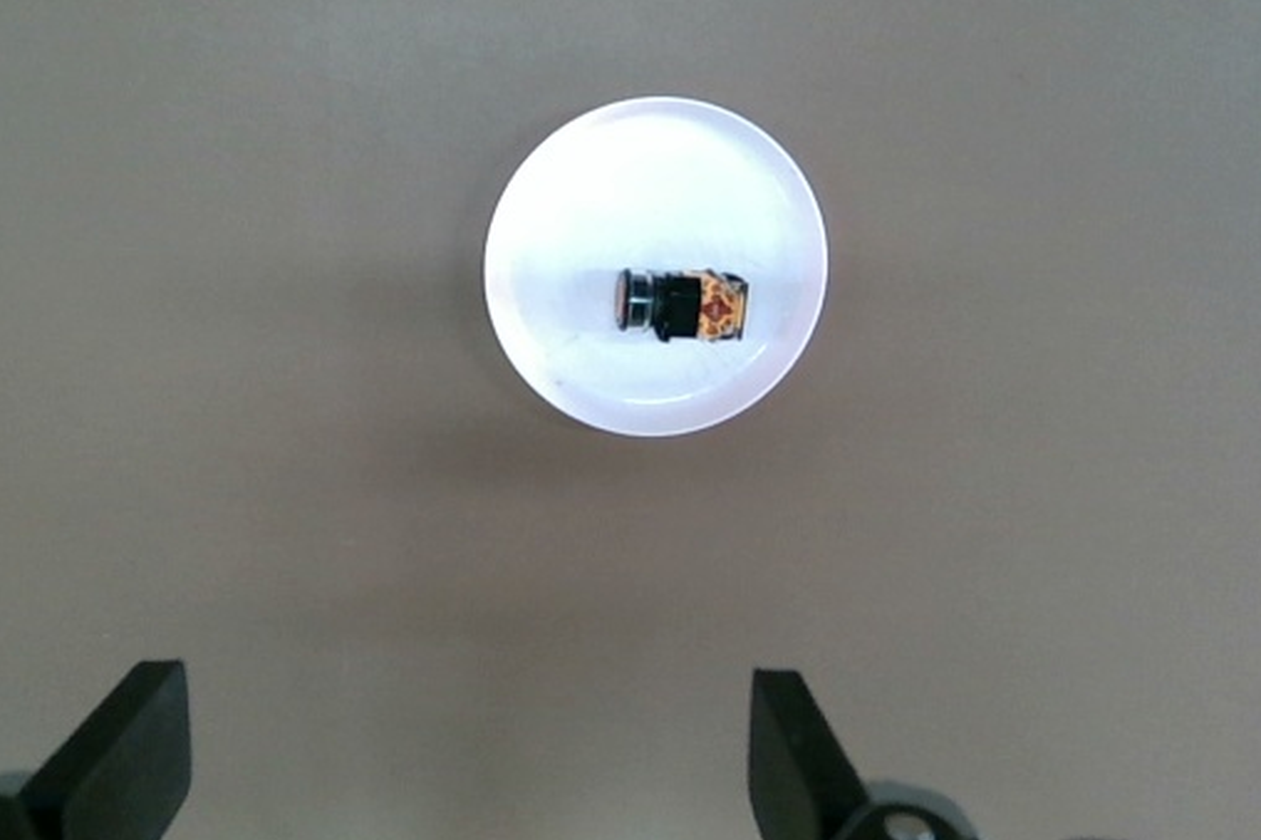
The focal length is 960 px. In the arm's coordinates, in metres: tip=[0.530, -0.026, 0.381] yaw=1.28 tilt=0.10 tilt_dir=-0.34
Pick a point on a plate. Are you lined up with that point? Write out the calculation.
Plate: pixel (573, 303)
Spot straight below the gripper: (517, 308)
Error right in the picture ≈ 0.031 m
Error up in the picture ≈ 0.001 m
Picture right, in the arm's axes = (cos(yaw), sin(yaw)) = (cos(1.28), sin(1.28)) = (0.287, 0.958)
Picture up, in the arm's axes = (-sin(yaw), cos(yaw)) = (-0.958, 0.287)
Move = error right × picture right + error up × picture up = 0.031 × (0.287, 0.958) + 0.001 × (-0.958, 0.287) = (0.008, 0.030) m
New position = tip + move = (0.530, -0.026) + (0.008, 0.030) = (0.538, 0.004) m
Distance to move = √(0.008² + 0.030²) = 0.031 m
Lined up (within 0.02 m)? 0.031 ≥ 0.02, so no
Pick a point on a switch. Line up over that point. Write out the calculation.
Switch: pixel (685, 303)
Spot straight below the gripper: (517, 308)
Error right in the picture ≈ 0.089 m
Error up in the picture ≈ 0.005 m
Picture right, in the arm's axes = (cos(yaw), sin(yaw)) = (cos(1.28), sin(1.28)) = (0.287, 0.958)
Picture up, in the arm's axes = (-sin(yaw), cos(yaw)) = (-0.958, 0.287)
Move = error right × picture right + error up × picture up = 0.089 × (0.287, 0.958) + 0.005 × (-0.958, 0.287) = (0.021, 0.087) m
New position = tip + move = (0.530, -0.026) + (0.021, 0.087) = (0.551, 0.061) m
Distance to move = √(0.021² + 0.087²) = 0.089 m
Lined up to begin with (within 0.02 m)? 0.089 ≥ 0.02, so no
